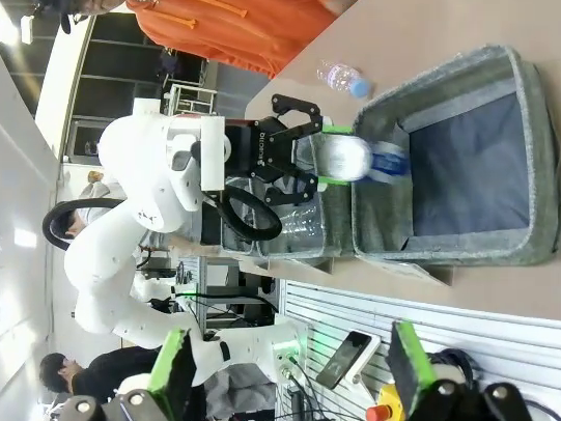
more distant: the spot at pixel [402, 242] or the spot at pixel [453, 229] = the spot at pixel [402, 242]
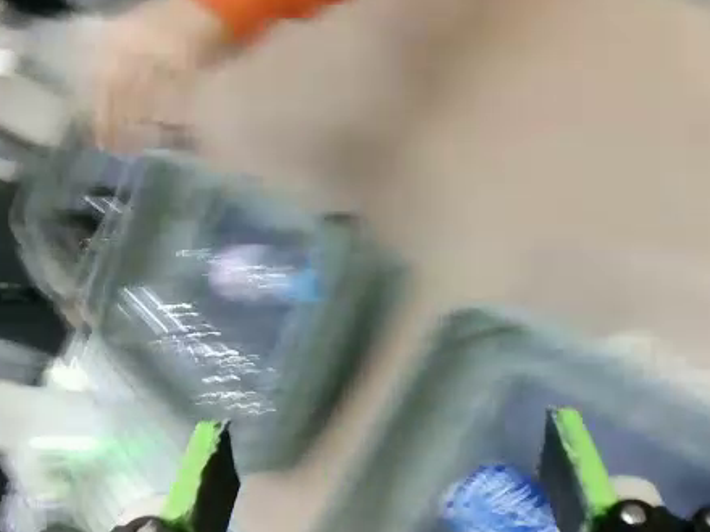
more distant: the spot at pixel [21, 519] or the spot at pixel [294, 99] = the spot at pixel [21, 519]
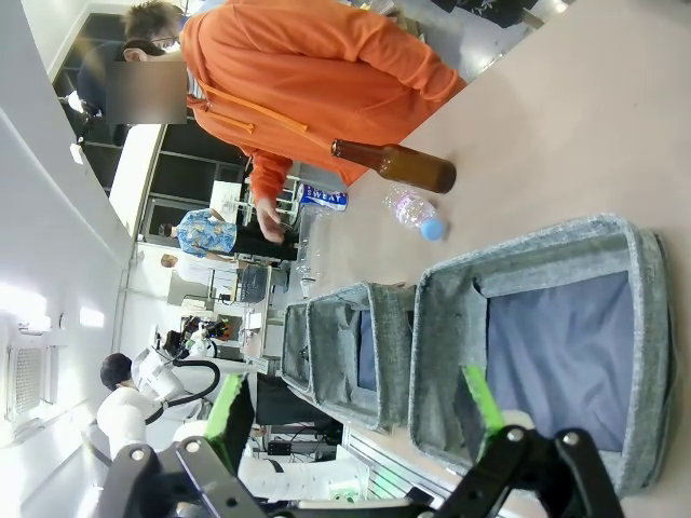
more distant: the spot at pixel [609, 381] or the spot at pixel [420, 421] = the spot at pixel [420, 421]
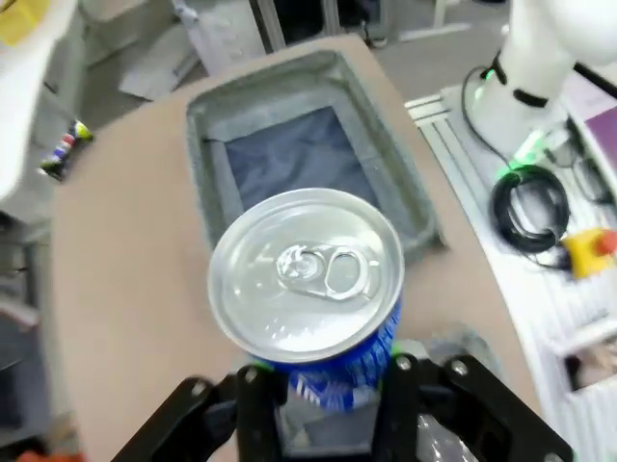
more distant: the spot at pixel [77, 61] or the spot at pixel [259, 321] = the spot at pixel [77, 61]
